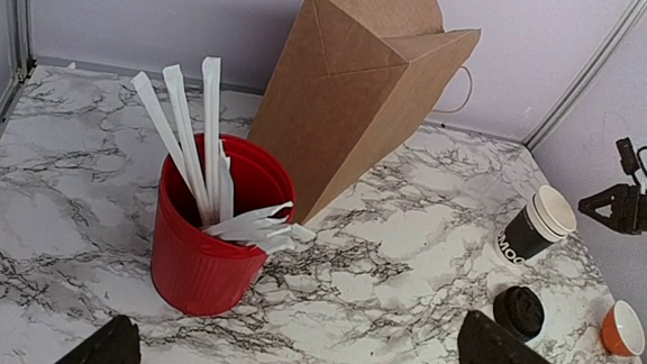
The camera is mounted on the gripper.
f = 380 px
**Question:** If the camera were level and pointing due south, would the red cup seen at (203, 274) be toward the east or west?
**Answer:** east

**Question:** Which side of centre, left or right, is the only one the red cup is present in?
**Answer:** left

